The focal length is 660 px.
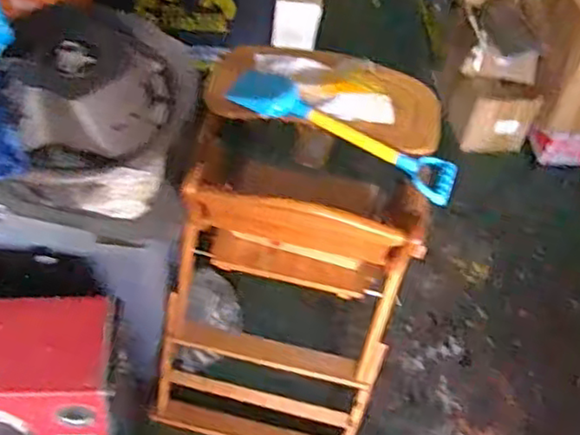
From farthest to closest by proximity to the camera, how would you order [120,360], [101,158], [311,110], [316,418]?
[316,418] → [311,110] → [120,360] → [101,158]

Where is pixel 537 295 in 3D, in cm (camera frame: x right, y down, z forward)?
(85.1, 26.5, 243.9)

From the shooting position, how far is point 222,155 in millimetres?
1382

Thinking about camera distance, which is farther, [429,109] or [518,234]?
[518,234]

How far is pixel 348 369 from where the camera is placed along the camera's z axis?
1.70 m

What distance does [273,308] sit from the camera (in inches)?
76.43

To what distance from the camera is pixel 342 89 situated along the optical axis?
1365 millimetres

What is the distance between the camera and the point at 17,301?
1.18 meters

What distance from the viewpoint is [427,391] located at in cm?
194.8

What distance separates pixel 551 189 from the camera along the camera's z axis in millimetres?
2423

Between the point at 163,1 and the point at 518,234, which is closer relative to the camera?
the point at 163,1

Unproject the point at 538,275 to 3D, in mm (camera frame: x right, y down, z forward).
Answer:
(855, 196, 2434)

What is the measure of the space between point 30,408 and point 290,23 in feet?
5.41

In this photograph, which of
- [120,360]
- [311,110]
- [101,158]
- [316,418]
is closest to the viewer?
[101,158]

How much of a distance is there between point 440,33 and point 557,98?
59.1 centimetres

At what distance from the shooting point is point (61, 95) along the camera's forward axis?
3.229ft

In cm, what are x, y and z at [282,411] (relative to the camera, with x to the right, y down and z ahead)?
(-2.5, 49.8, 177.0)

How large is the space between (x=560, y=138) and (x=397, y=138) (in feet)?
3.99

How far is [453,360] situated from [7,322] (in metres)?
1.30

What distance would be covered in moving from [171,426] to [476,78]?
1.47 metres

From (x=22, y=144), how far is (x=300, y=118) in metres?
0.58

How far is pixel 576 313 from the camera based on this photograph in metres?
2.44

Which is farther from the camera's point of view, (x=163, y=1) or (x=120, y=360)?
(x=163, y=1)
